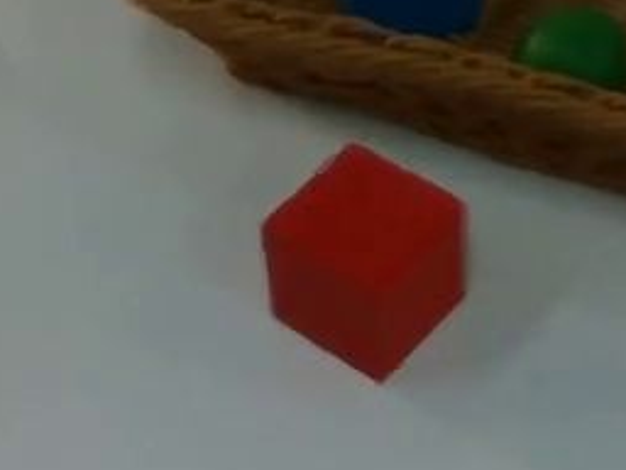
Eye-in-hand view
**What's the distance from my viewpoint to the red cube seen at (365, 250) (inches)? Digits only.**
18.3

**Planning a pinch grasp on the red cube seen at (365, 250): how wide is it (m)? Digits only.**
0.068

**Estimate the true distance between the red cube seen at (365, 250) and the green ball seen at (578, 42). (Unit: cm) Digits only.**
11.9

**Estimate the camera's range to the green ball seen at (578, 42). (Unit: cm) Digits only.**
52.2

